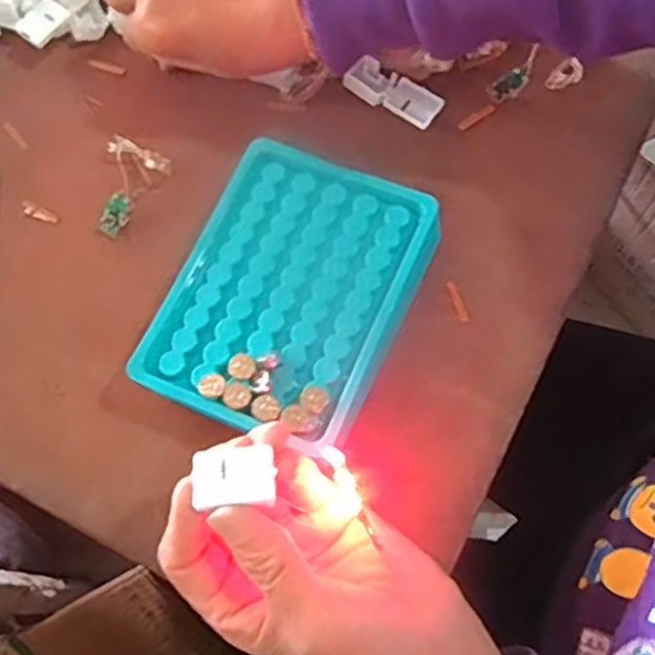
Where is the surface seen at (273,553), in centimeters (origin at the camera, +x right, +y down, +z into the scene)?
(-1.8, 7.7, 25.1)

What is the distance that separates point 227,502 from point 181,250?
0.583 feet

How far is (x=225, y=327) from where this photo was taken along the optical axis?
331mm

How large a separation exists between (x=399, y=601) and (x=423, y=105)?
253mm

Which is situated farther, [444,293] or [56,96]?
[56,96]

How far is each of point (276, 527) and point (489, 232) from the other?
7.50 inches

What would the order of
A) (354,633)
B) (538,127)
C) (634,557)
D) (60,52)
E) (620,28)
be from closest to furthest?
(354,633) < (620,28) < (634,557) < (538,127) < (60,52)

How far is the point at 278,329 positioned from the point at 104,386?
0.096 m

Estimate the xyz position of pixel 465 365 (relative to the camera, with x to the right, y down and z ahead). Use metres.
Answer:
(0.065, 0.018, 0.349)

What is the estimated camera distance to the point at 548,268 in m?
0.364

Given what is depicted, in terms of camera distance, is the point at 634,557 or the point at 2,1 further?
the point at 2,1

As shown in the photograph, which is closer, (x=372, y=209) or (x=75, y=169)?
(x=372, y=209)

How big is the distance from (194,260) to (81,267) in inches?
2.93

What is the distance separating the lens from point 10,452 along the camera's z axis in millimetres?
351

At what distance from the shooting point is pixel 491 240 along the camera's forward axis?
0.369 metres

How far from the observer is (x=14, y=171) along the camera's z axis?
15.95 inches

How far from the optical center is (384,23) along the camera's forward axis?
0.323m

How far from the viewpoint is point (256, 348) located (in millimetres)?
326

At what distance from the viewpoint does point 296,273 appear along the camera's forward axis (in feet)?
1.106

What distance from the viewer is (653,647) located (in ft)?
0.833

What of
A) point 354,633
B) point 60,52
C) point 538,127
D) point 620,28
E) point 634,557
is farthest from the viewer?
point 60,52

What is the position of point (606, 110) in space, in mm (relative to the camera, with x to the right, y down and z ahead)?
(148, -116, 395)

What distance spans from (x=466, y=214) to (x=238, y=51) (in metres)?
0.135
